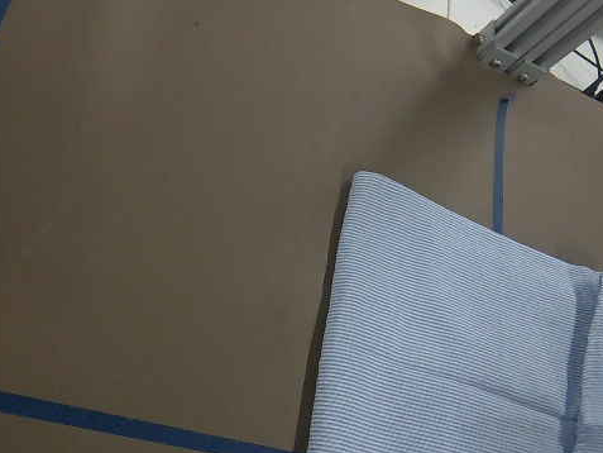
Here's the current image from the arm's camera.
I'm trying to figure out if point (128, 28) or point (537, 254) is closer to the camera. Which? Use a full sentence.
From the camera's viewpoint, the closer of point (128, 28) and point (537, 254) is point (128, 28).
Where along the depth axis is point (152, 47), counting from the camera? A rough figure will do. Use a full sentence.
Point (152, 47) appears at a camera distance of 412 millimetres.
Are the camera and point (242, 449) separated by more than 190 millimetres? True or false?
True
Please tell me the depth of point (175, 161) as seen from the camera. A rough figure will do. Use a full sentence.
From the look of it, point (175, 161) is 387 millimetres from the camera.
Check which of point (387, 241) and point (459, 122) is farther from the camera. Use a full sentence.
Of point (387, 241) and point (459, 122), the more distant from the viewpoint is point (459, 122).
